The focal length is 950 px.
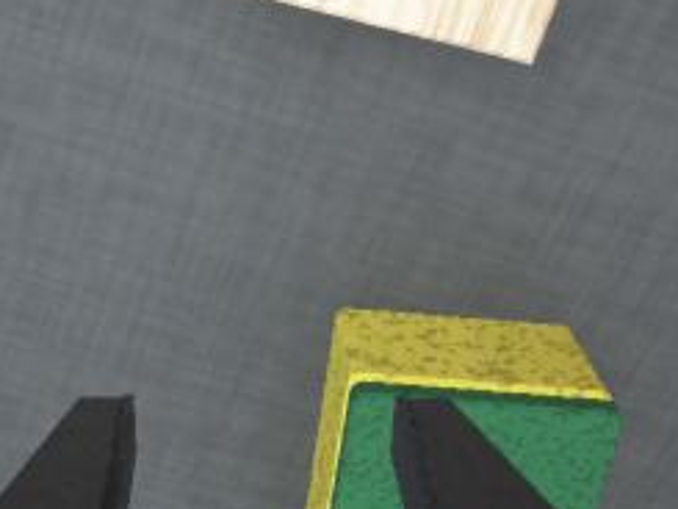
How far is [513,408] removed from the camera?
0.663 feet

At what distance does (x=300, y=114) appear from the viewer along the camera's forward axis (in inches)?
8.08

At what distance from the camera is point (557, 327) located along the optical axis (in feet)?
0.766

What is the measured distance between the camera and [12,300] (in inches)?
8.63

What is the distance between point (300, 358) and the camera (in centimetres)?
23.4

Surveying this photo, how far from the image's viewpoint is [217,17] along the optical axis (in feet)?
0.635

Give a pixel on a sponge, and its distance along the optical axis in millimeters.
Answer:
[361, 499], 209 millimeters

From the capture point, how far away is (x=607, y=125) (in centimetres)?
21.4

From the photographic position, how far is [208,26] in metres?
0.194

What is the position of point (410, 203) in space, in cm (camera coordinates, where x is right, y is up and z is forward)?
(1.6, 1.2, 21.8)

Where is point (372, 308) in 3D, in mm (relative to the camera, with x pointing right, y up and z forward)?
(7, -13, 230)
